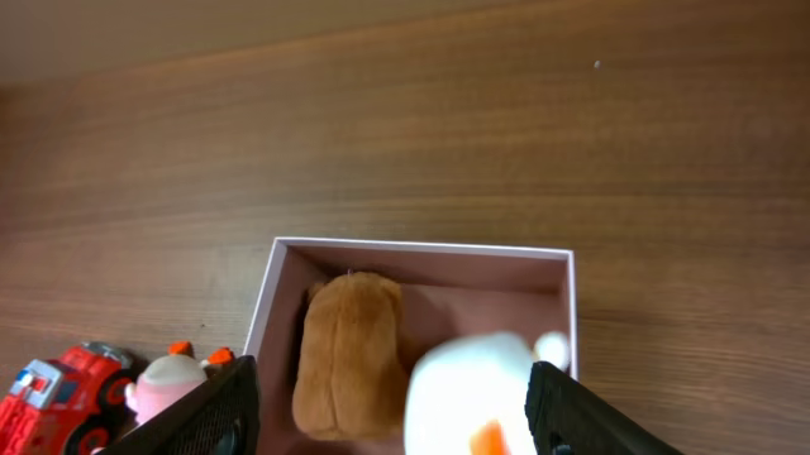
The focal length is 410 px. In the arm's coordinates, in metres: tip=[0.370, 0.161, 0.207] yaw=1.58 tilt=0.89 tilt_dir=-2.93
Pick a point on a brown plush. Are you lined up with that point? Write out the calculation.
Brown plush: at (349, 392)
Where the gripper would land if lowered vertically: (477, 403)
Gap right in the image: about -0.065 m
Gap up in the image: about 0.004 m
Image right, in the arm's axes = (cos(yaw), sin(yaw)) = (cos(1.58), sin(1.58)) = (-0.009, 1.000)
Image up, in the arm's axes = (-sin(yaw), cos(yaw)) = (-1.000, -0.009)
Move = gap right * image right + gap up * image up = -0.065 * (-0.009, 1.000) + 0.004 * (-1.000, -0.009) = (-0.003, -0.065) m
Goal = tip + move = (0.370, 0.161) + (-0.003, -0.065) = (0.367, 0.096) m
Distance to move = sqrt((-0.003)^2 + (-0.065)^2) = 0.065 m
Lined up (within 0.02 m)? 0.065 >= 0.02, so no
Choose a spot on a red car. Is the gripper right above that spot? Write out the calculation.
Red car: at (63, 406)
Where the gripper would land if lowered vertically: (477, 403)
Gap right in the image: about -0.318 m
Gap up in the image: about -0.004 m
Image right, in the arm's axes = (cos(yaw), sin(yaw)) = (cos(1.58), sin(1.58)) = (-0.009, 1.000)
Image up, in the arm's axes = (-sin(yaw), cos(yaw)) = (-1.000, -0.009)
Move = gap right * image right + gap up * image up = -0.318 * (-0.009, 1.000) + (-0.004) * (-1.000, -0.009) = (0.007, -0.318) m
Goal = tip + move = (0.370, 0.161) + (0.007, -0.318) = (0.377, -0.157) m
Distance to move = sqrt(0.007^2 + (-0.318)^2) = 0.318 m
Lined up (within 0.02 m)? 0.318 >= 0.02, so no
